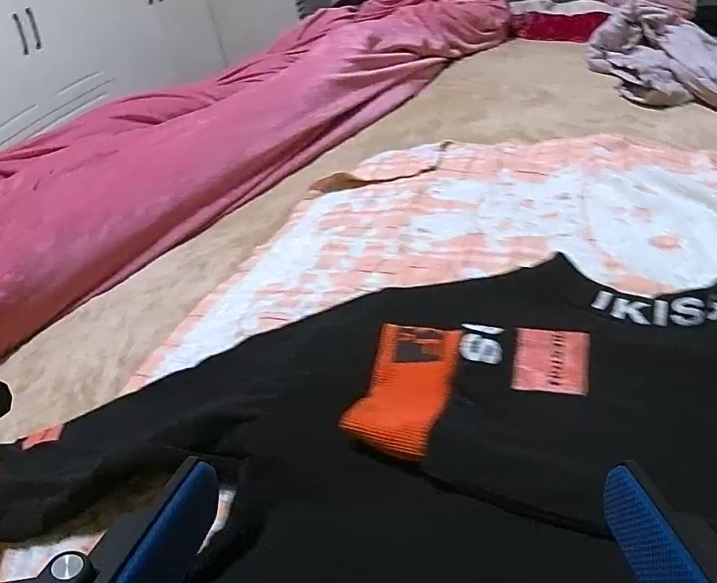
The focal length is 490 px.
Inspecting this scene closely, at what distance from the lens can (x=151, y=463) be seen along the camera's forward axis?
25.1 cm

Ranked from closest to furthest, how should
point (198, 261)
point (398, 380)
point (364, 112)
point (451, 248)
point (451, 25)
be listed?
point (398, 380) < point (451, 248) < point (198, 261) < point (364, 112) < point (451, 25)

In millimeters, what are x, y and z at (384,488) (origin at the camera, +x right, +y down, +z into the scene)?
(12, 101, 233)

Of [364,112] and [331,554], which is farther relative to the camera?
[364,112]

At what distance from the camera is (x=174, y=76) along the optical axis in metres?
2.405

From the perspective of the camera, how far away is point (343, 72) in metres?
0.830

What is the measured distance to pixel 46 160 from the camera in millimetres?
656

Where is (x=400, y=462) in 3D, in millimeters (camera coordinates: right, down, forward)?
(22, 93, 251)

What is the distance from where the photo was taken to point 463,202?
495mm

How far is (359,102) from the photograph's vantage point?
85.1 cm

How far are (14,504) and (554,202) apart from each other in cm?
55.0

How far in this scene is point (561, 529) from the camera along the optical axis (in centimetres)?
18.9

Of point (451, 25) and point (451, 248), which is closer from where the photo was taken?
point (451, 248)

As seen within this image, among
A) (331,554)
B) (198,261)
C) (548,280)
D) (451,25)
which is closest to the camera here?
(331,554)

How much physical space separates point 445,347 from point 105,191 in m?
0.543

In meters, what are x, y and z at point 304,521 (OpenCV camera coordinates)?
(-0.031, 0.118, 0.230)

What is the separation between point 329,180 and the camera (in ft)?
1.975

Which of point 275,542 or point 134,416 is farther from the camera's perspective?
point 134,416

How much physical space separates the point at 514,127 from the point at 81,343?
2.156 ft

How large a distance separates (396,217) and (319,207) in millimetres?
117

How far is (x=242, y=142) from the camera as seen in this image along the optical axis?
68.8 cm

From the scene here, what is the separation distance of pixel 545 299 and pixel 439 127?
0.521 meters

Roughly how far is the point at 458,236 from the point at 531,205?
9.1 cm
